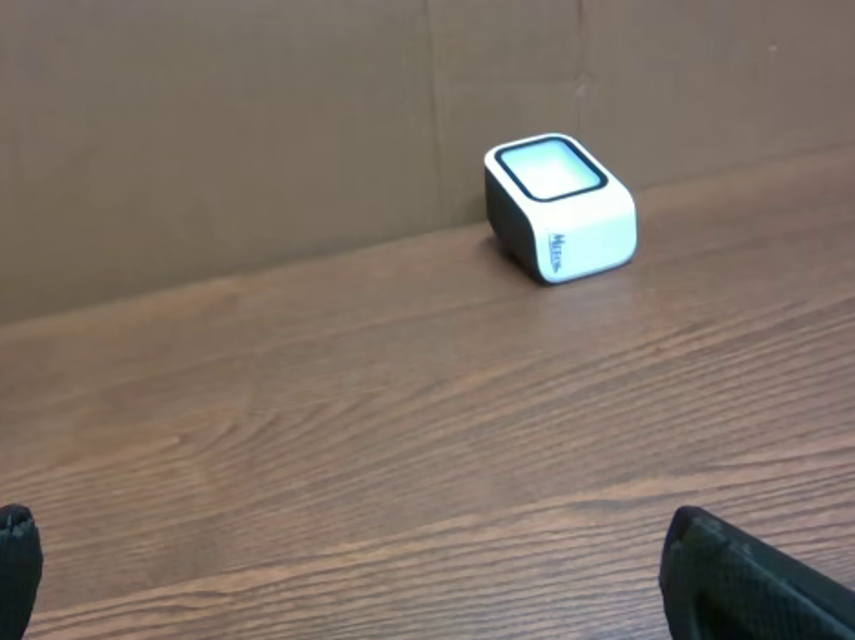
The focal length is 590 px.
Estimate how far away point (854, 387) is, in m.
0.33
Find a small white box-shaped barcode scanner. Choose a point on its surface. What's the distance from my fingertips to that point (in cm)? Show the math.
Where the fingertips would meet: pixel (336, 539), depth ≈ 9.5 cm
Small white box-shaped barcode scanner: pixel (560, 203), depth ≈ 47.1 cm
Ahead = object depth − fingertip depth = 47.1 − 9.5 = 37.6 cm
Right of the fingertips ≈ 17.5 cm
Down from the fingertips ≈ -13.5 cm
Straight-line distance = √(ahead² + right² + down²) = √(37.6² + 17.5² + (-13.5)²) = 43.6 cm
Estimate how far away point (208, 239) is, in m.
0.63
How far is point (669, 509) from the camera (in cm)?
28.5
